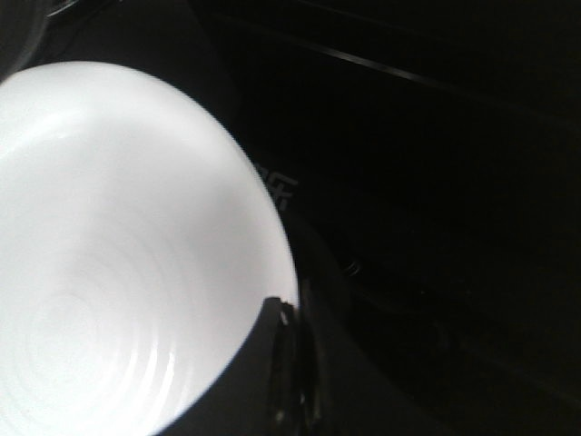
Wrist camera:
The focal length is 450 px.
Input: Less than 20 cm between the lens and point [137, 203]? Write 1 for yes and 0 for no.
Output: 1
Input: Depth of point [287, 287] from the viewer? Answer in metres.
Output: Around 0.117 m
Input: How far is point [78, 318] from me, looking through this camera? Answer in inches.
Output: Around 5.5 in
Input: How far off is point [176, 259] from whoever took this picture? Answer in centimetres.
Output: Around 13.9 cm
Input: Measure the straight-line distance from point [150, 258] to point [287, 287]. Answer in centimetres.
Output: Around 4.9 cm
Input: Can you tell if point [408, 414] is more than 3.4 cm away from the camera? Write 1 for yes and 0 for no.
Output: 1
